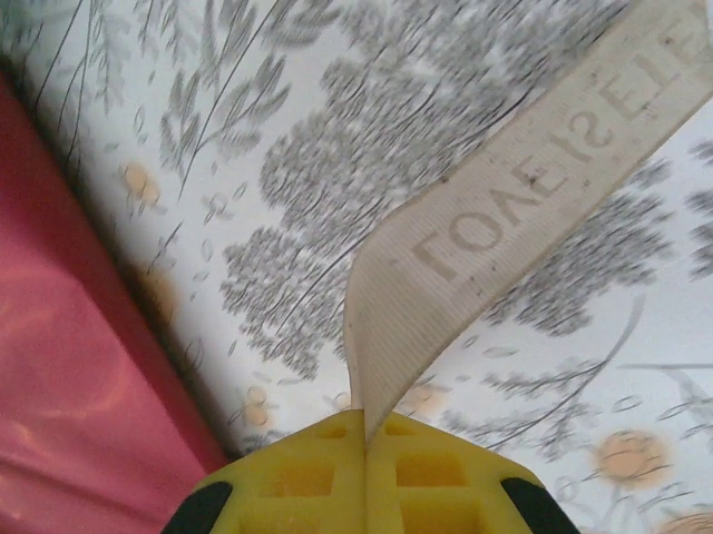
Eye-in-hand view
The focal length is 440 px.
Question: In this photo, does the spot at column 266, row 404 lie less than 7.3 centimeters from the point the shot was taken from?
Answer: No

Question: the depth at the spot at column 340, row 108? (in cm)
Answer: Depth: 12.5 centimeters.

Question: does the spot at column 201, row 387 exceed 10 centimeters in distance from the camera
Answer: Yes

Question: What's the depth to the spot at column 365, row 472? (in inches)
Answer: 2.6 inches, roughly.

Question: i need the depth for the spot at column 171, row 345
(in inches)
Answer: About 7.5 inches from the camera.

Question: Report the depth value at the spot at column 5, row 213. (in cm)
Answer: About 14.3 centimeters.

